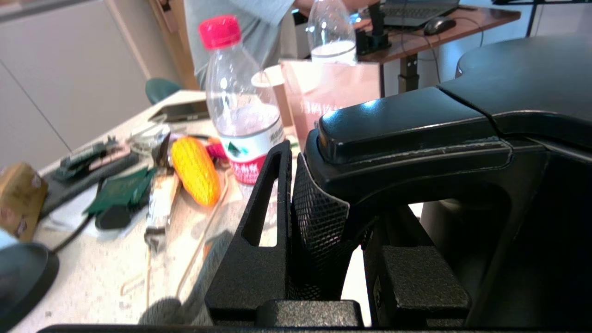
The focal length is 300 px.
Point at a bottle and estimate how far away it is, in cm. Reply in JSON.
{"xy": [331, 33], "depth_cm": 39.7}
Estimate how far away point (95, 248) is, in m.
0.364
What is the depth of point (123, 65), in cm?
170.2
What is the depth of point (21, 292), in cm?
31.1
